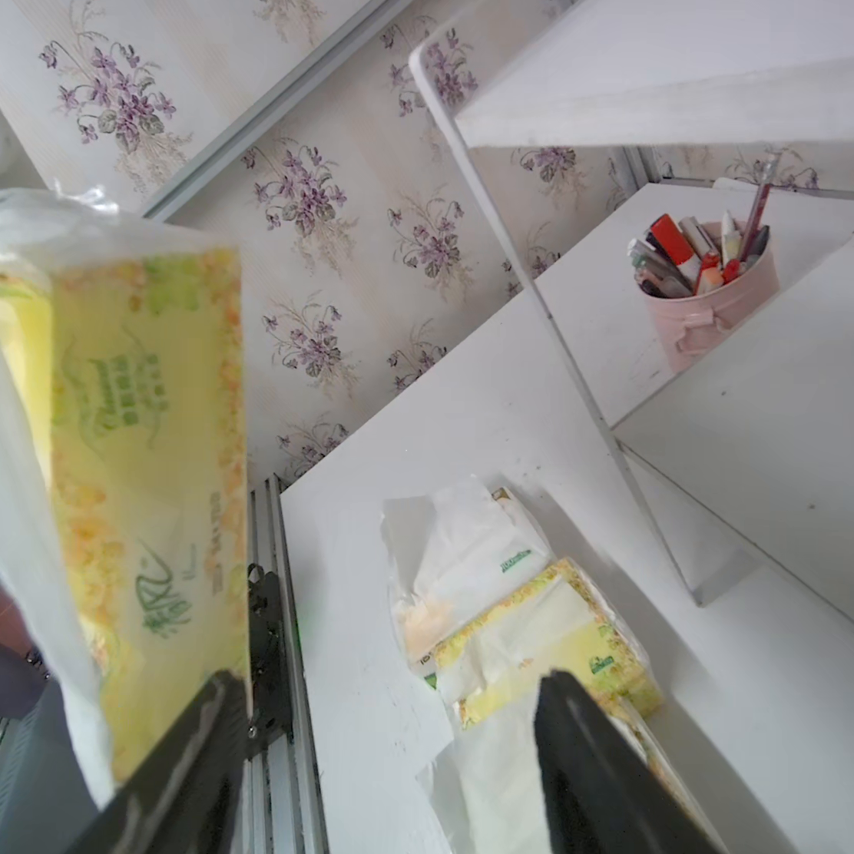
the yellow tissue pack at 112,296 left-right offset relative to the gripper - 4.5 cm to the left.
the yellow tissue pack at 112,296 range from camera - 8.4 cm.
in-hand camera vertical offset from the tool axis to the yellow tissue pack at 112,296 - 6.5 cm up.
